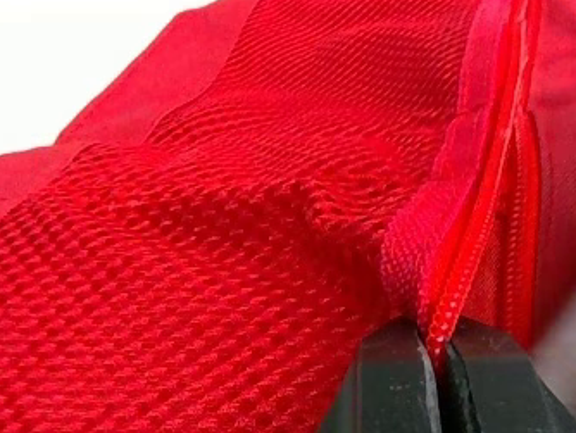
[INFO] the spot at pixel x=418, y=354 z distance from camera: 7.4 centimeters
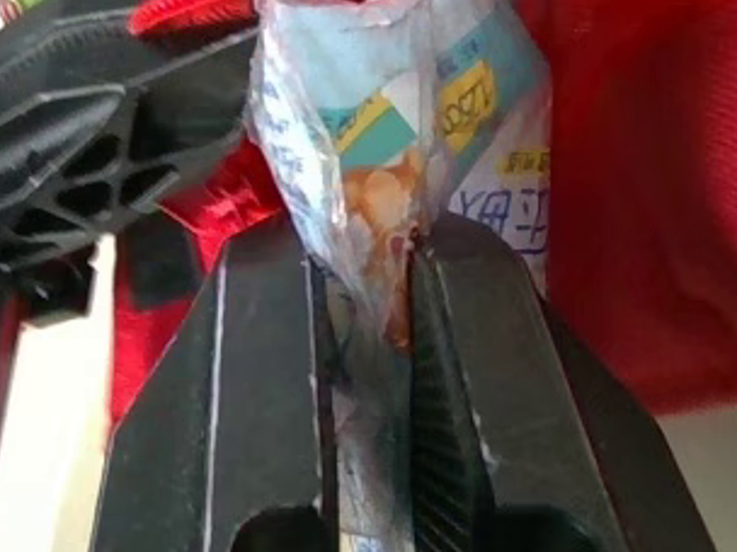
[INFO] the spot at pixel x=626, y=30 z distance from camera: 10.7 centimeters
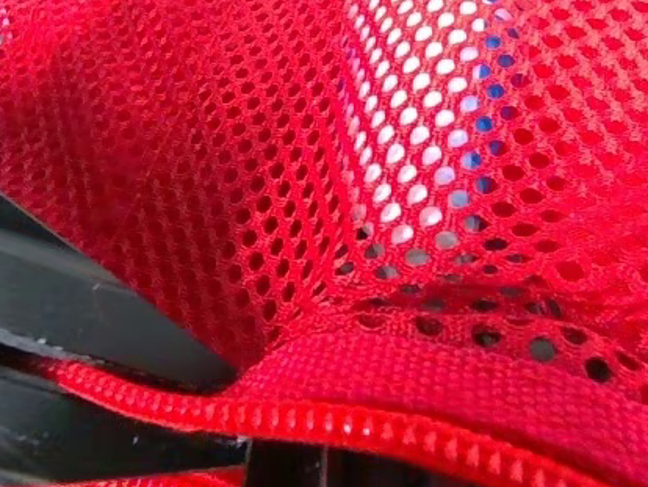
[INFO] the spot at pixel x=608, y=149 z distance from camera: 8.8 centimeters
